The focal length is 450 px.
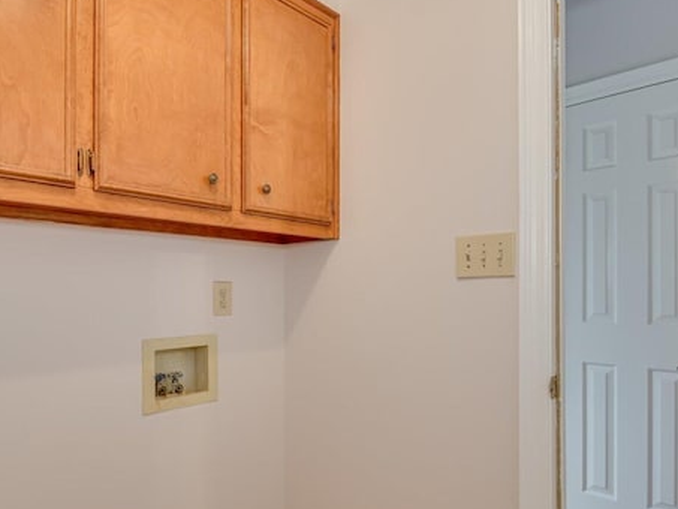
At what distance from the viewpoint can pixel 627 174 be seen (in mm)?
2106

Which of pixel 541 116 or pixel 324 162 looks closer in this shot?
pixel 541 116

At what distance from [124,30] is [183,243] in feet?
2.21

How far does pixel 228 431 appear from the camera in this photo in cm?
167

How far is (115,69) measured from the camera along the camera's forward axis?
3.77ft

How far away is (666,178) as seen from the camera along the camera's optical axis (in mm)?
1998

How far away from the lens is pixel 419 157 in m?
1.51

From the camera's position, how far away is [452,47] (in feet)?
4.76

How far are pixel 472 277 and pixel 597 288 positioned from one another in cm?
117

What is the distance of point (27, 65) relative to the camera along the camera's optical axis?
1.01 metres

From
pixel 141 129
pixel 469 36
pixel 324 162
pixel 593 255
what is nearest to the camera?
pixel 141 129

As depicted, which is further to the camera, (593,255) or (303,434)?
(593,255)

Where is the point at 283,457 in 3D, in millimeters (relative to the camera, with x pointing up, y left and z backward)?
(-855, 234, -1854)

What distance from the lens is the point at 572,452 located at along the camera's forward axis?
2197 mm

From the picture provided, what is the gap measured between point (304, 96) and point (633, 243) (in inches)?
63.3

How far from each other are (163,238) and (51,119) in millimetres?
558

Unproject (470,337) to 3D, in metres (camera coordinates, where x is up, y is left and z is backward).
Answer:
(-0.25, -0.40, -1.36)

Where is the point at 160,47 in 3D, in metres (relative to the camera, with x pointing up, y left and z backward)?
(0.56, 0.49, -1.24)

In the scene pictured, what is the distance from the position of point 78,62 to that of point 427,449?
1466mm

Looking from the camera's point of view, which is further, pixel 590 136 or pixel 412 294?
pixel 590 136

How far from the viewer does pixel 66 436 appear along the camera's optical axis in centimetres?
127

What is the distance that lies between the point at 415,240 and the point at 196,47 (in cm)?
89

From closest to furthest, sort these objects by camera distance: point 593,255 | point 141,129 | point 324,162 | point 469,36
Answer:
point 141,129
point 469,36
point 324,162
point 593,255
